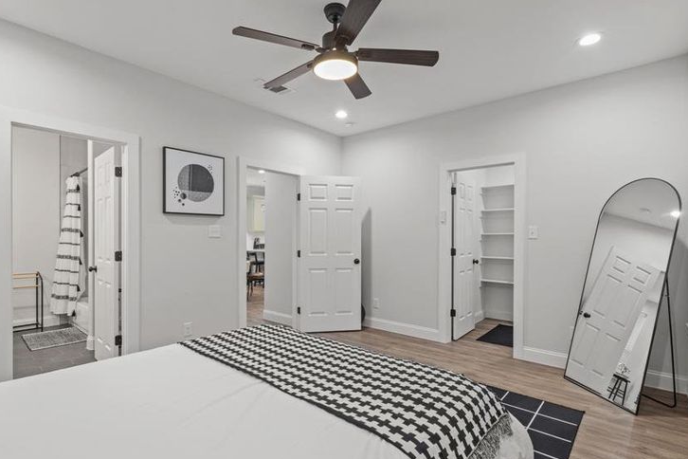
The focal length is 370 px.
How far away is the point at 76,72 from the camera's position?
2878mm

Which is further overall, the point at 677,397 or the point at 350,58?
the point at 677,397

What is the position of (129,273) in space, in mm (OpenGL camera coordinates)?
(-1853, -383, -3149)

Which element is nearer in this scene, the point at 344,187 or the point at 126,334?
the point at 126,334

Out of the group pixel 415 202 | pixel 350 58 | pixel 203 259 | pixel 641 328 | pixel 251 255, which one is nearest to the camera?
pixel 350 58

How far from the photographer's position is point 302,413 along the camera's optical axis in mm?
1250

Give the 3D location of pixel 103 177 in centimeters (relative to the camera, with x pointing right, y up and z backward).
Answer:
(-234, 50, -357)

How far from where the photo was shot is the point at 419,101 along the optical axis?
4.07 m

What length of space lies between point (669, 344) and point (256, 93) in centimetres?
433

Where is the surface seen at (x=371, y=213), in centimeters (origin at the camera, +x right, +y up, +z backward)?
(38, 21, -511)

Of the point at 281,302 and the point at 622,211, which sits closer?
the point at 622,211

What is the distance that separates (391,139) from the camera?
4930mm

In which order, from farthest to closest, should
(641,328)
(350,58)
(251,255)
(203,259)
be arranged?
1. (251,255)
2. (203,259)
3. (641,328)
4. (350,58)

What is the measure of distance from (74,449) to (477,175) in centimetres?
539

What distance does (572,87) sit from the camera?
357 centimetres

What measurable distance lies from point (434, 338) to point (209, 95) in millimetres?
3706

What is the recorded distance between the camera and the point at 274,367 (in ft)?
5.50

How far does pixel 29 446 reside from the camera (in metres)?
1.05

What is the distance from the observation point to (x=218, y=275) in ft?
12.4

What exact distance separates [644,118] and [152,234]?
4.42 meters

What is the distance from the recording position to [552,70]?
131 inches

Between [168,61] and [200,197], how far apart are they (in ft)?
4.01

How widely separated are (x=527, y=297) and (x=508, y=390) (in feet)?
3.61
